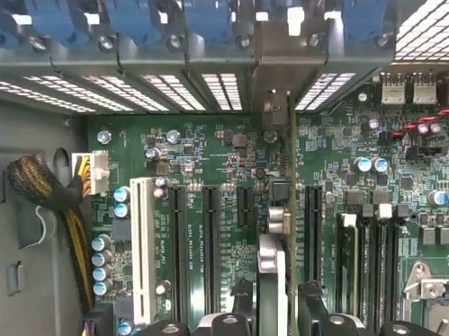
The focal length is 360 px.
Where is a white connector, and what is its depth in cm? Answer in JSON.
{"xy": [97, 159], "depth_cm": 19.9}
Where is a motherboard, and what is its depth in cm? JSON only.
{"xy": [413, 230], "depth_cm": 21.9}
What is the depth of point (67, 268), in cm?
20.4
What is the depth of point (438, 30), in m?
0.14
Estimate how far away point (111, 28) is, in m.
0.10
